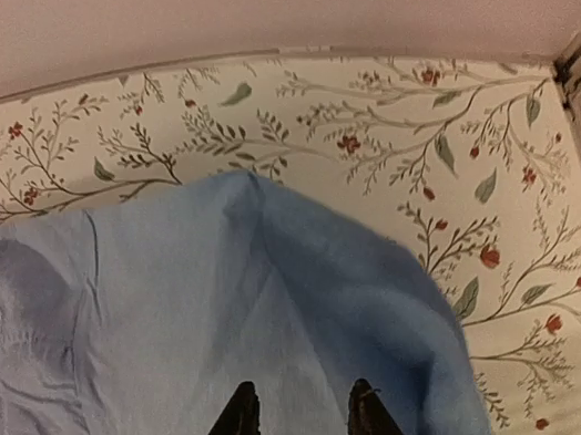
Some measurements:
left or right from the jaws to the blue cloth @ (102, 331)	left
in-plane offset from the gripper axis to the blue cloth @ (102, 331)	13.5 cm to the left / 8.9 cm down
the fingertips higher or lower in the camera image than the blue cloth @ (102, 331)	lower
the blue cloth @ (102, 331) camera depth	22.6 cm
